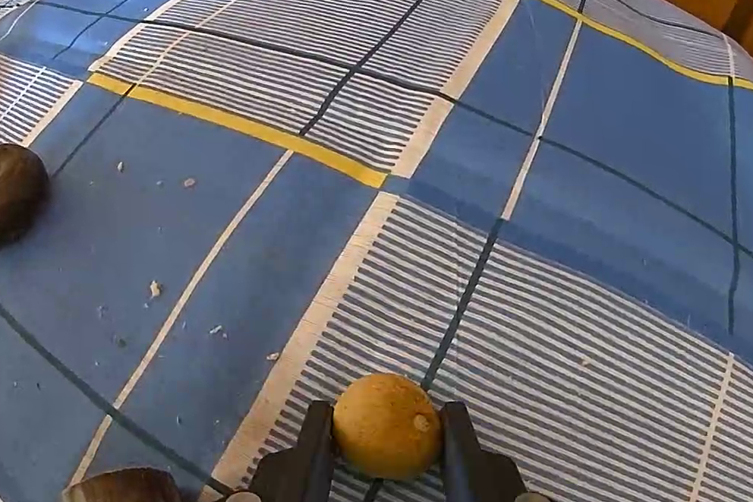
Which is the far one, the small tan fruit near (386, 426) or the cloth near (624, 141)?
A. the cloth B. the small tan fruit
A. the cloth
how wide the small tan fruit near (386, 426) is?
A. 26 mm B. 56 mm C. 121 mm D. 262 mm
A. 26 mm
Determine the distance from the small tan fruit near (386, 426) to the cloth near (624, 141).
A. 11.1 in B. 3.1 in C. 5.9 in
C. 5.9 in
